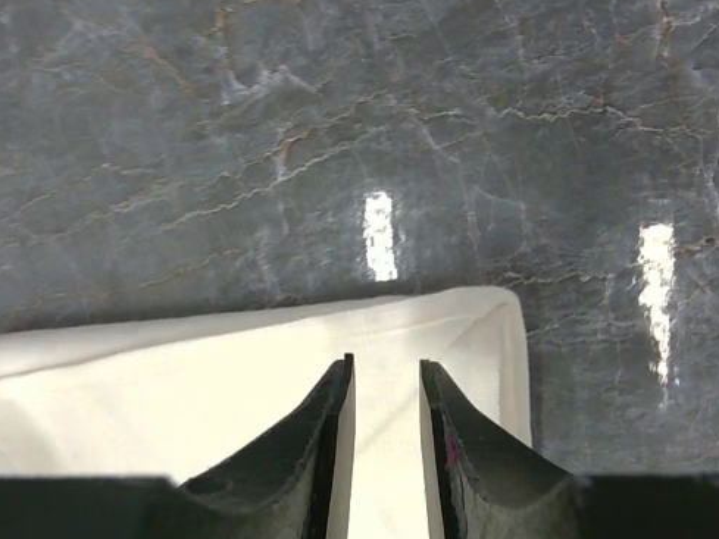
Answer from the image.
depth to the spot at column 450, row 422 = 10.0cm
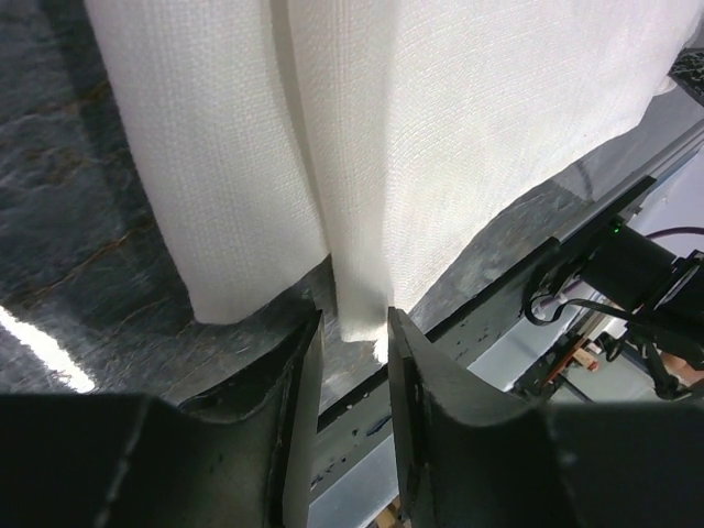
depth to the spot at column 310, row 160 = 9.9cm
